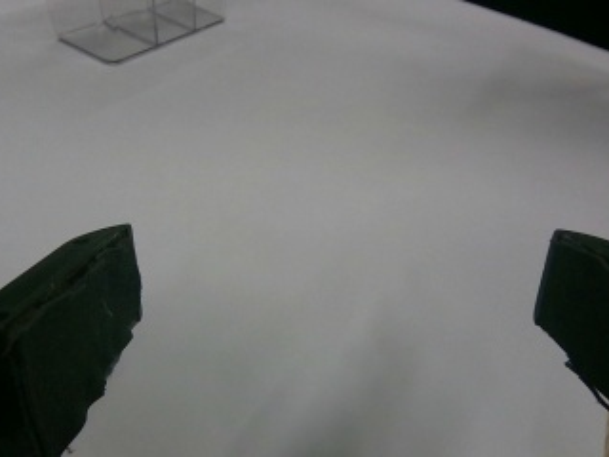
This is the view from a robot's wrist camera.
Relative to the camera, is the surface at (324, 80) farther off than the surface at (301, 336)? Answer yes or no. -> Yes.
At what distance from the camera does the box near (136, 25) appear? -> 0.284 metres.
Report the depth value at the surface at (450, 136). -> 0.286 metres.
The surface at (118, 397) and the surface at (210, 328): how much farther off is the second one? -> 0.023 metres.
How far does the surface at (522, 383) lie from the point of view of this shot? -> 0.164 metres.
If I'm looking through this camera, how far away is the surface at (330, 431)? -> 0.140 metres.
Between the surface at (330, 431) and the box near (136, 25), how far is it? -> 0.283 metres.
Give me the direct distance from the surface at (324, 80) to the surface at (118, 397). -> 0.254 metres.
